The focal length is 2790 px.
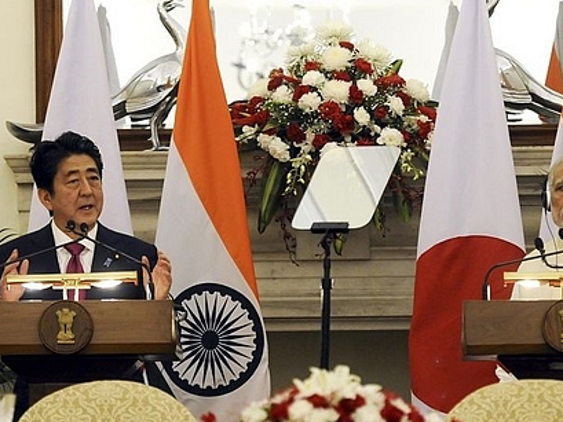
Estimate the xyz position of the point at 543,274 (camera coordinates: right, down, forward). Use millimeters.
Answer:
(689, 167, 7345)

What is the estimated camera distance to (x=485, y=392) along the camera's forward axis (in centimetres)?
627

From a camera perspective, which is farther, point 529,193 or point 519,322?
point 529,193

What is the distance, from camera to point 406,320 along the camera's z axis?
10.3m

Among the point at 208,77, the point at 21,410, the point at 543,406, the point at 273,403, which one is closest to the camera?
the point at 273,403

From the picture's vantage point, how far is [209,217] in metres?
9.59

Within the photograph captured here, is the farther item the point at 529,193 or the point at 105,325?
the point at 529,193

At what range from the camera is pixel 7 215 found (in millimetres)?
10419

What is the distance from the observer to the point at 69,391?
20.8 feet

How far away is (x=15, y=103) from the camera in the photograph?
10.5 meters

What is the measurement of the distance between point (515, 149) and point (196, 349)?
1.73 m

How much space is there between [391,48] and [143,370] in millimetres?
2648

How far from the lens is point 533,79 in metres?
10.8

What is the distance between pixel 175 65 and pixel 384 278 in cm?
120

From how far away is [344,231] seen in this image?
7.77 m

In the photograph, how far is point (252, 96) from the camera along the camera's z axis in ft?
33.5

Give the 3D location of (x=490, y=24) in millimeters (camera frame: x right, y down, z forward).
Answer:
(804, -720, 10729)

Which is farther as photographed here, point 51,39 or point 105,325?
point 51,39

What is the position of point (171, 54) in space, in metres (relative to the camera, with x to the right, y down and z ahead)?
(-0.42, -0.60, 10.77)

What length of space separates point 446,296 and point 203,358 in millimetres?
848

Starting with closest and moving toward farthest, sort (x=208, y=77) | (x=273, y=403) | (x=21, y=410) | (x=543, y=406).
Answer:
1. (x=273, y=403)
2. (x=543, y=406)
3. (x=21, y=410)
4. (x=208, y=77)

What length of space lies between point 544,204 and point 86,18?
7.24 ft

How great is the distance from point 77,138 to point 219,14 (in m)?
2.67
